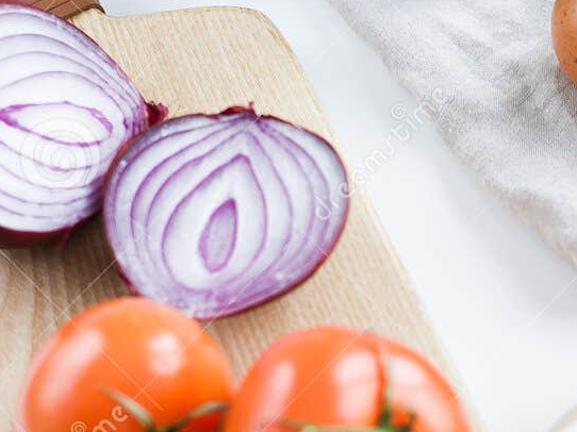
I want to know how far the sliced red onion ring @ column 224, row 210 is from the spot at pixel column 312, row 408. 85 mm
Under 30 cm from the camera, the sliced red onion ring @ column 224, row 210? no
